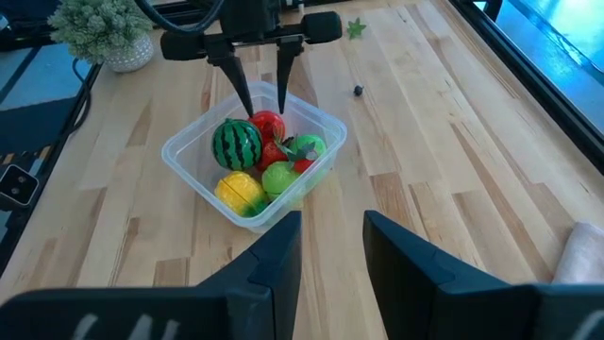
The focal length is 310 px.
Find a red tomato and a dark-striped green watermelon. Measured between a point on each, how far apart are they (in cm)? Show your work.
Red tomato: pixel (267, 121), depth: about 39.6 cm
Dark-striped green watermelon: pixel (238, 138), depth: about 37.0 cm
Difference across the image: about 3.9 cm
Depth difference = 39.6 - 37.0 = 2.6 cm
Distance = sqrt(difference across the image^2 + depth difference^2) = sqrt(3.9^2 + 2.6^2) = 4.7 cm
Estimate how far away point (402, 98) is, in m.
0.493
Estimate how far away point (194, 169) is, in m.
0.422
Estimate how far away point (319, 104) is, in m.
0.502
